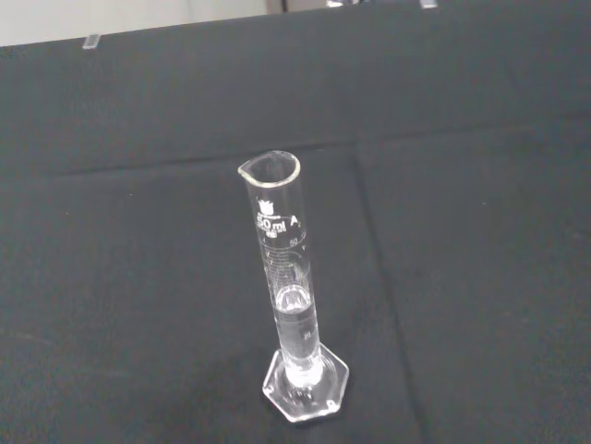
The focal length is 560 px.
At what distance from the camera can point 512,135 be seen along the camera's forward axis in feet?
1.964

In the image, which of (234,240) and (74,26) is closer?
(234,240)

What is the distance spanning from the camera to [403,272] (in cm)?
47.7

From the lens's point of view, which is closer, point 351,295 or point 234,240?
point 351,295

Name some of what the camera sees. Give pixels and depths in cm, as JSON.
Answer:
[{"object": "cylinder", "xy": [287, 295], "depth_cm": 33.0}]

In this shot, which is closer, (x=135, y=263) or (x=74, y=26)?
(x=135, y=263)

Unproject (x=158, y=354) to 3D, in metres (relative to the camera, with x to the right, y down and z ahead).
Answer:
(-0.108, 0.102, 0.440)

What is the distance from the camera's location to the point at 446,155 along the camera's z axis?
584 millimetres

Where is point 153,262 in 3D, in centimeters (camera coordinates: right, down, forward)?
(-13.1, 3.6, 51.1)

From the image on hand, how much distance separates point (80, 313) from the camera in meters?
0.477

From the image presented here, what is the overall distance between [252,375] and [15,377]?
18.5 cm

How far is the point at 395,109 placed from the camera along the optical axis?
65.3 cm

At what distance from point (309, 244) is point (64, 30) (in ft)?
5.186

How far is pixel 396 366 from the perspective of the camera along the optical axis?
41.4 cm

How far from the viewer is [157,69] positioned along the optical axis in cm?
77.0

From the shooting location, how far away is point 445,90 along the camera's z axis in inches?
26.46

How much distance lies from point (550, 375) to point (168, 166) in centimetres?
41.8

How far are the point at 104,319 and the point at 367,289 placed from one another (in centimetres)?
21.9
